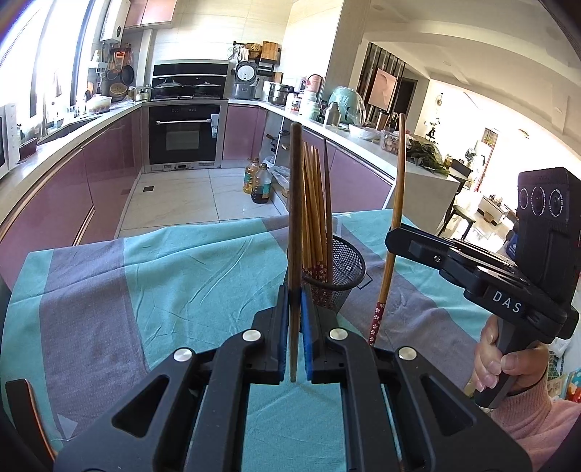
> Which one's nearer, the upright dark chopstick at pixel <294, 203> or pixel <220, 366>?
Pixel <220, 366>.
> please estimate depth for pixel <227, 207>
176.7 centimeters.
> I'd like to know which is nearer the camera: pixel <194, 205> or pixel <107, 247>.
Pixel <107, 247>.
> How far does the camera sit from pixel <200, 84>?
183.0 centimeters.
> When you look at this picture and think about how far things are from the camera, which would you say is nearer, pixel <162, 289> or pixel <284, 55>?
Pixel <162, 289>.
